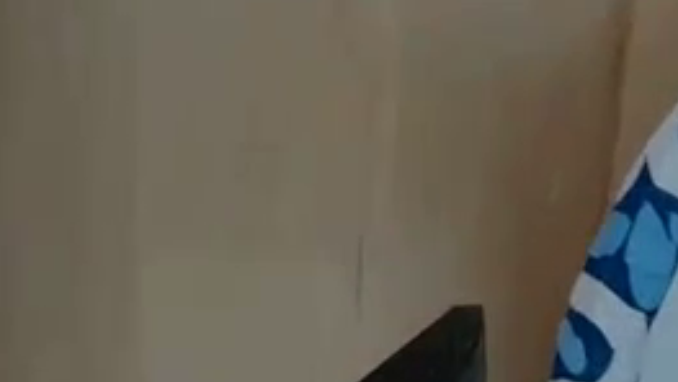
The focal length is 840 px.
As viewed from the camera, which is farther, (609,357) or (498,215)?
(498,215)

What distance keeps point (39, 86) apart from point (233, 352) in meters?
0.063

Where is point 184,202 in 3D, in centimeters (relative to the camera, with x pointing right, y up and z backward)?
(-2.9, -0.2, -17.4)

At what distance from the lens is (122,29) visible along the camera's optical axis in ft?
0.546

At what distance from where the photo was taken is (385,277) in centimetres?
17.9

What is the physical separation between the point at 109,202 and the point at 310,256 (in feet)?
0.129

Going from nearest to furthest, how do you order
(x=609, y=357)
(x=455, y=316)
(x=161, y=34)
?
(x=455, y=316) → (x=609, y=357) → (x=161, y=34)

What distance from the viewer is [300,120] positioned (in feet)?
0.563

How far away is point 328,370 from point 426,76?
0.216 ft

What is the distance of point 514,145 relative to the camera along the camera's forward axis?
0.575 feet

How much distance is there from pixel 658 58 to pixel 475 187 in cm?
4.9

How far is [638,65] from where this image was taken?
173 millimetres

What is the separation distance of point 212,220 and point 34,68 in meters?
0.042

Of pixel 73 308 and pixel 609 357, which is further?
pixel 73 308

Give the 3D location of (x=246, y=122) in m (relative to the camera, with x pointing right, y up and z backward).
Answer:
(-0.017, 0.013, -0.171)

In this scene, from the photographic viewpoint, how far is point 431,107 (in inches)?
6.79

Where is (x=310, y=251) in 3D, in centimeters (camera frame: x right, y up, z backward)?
(-0.5, -1.2, -17.7)

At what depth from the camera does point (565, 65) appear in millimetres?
172

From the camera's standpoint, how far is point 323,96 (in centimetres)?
17.1

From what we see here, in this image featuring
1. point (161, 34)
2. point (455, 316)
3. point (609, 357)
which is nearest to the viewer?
point (455, 316)

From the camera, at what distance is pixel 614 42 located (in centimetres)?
17.2

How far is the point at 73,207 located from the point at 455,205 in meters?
0.074
